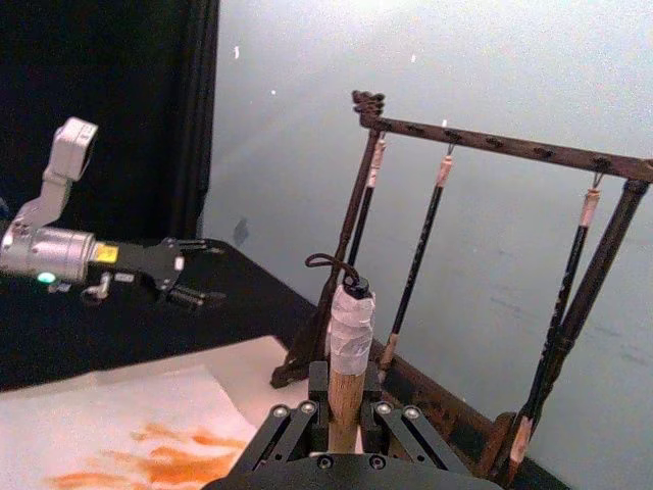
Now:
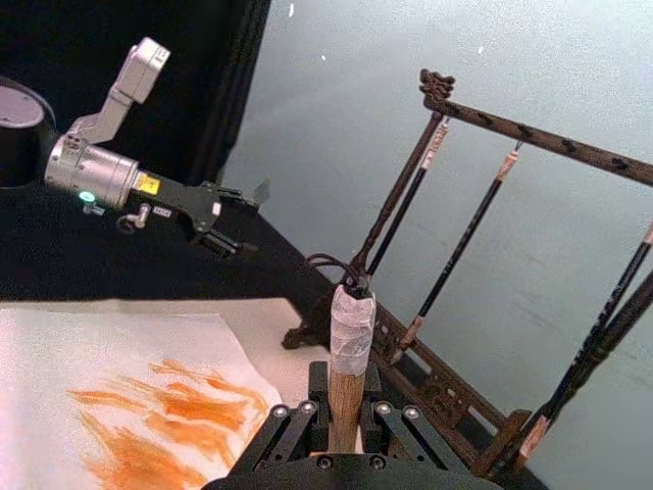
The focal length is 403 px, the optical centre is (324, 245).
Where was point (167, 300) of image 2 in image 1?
[149, 362]
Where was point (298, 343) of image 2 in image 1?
[286, 380]
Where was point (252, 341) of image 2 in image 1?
[239, 387]
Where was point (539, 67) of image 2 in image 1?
[469, 66]
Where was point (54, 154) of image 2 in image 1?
[5, 243]
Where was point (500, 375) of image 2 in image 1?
[495, 374]
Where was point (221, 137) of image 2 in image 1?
[193, 185]
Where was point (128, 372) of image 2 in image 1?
[108, 446]
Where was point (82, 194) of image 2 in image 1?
[41, 276]
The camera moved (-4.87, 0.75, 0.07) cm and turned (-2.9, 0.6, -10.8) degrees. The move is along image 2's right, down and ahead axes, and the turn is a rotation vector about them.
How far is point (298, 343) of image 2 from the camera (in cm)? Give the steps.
In image 1: (286, 380)
Lens distortion: small
Without the rotation = (286, 380) rotated by (2.9, -0.6, 10.8) degrees = (260, 348)
Parallax in x = 260 - 298 = -38 px
Pixels from centre = 260 - 324 = -64 px
Depth = (focal length * move right - pixels from centre * move ahead) / parallax = (403 * (-4.87) - (-64) * 0.07) / (-38) = (-1962.61 - (-4.48)) / (-38) = -1958.13 / (-38) = 51.5 cm
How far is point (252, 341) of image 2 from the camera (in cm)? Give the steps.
In image 1: (239, 387)
Lens distortion: small
Without the rotation = (239, 387) rotated by (2.9, -0.6, 10.8) degrees = (213, 346)
Parallax in x = 213 - 252 = -39 px
Pixels from centre = 213 - 324 = -111 px
Depth = (focal length * move right - pixels from centre * move ahead) / parallax = (403 * (-4.87) - (-111) * 0.07) / (-39) = (-1962.61 - (-7.77)) / (-39) = -1954.84 / (-39) = 50.1 cm
